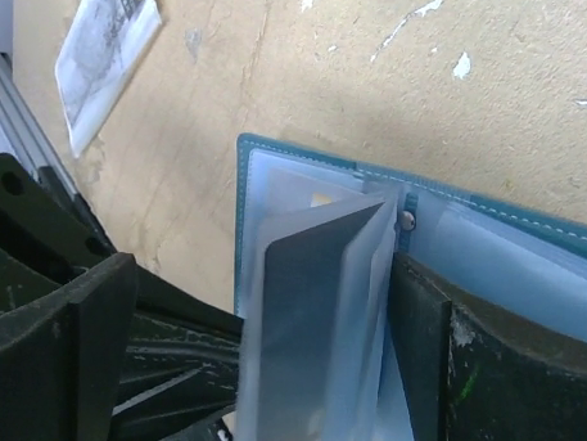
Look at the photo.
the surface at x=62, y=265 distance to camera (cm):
14.9
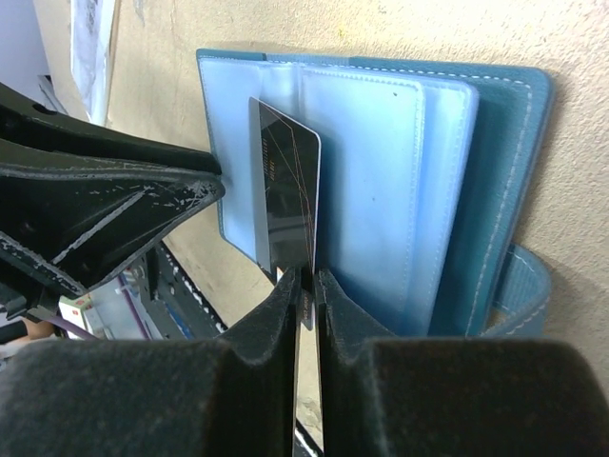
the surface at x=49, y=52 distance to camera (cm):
46.6
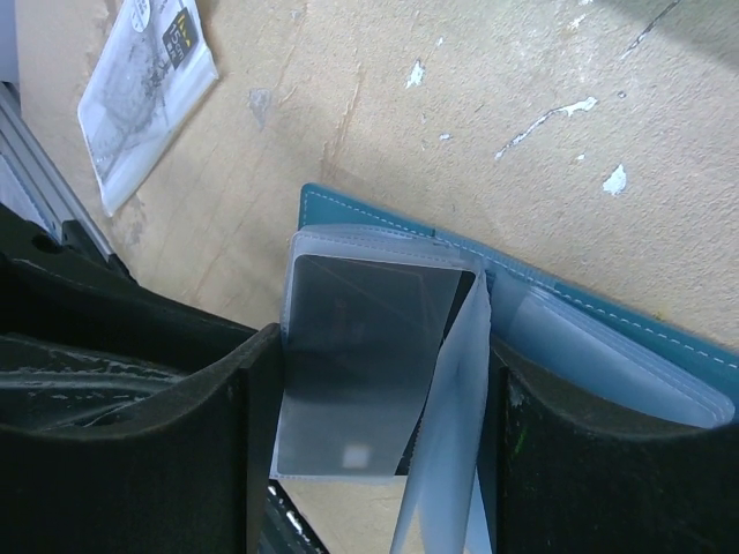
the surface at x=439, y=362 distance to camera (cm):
13.7
